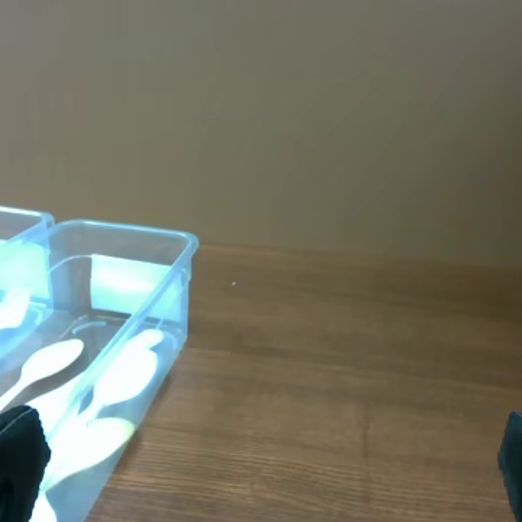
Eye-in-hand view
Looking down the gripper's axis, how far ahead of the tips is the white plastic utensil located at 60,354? About 25.5 cm.
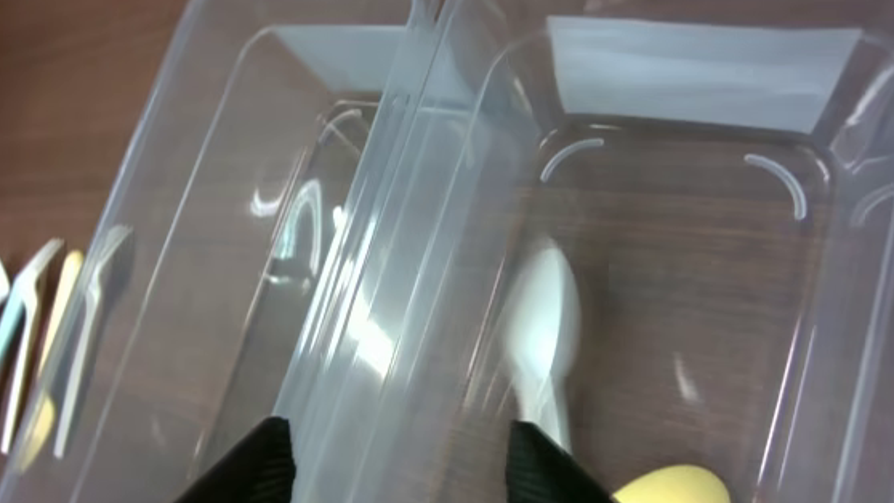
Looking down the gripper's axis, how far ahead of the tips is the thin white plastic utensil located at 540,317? About 11.8 cm.
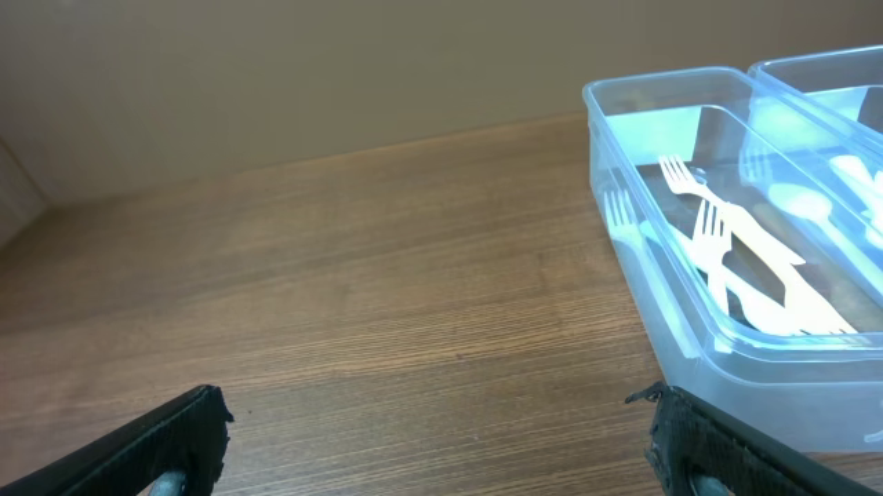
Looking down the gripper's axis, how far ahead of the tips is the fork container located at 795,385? About 6.7 cm.
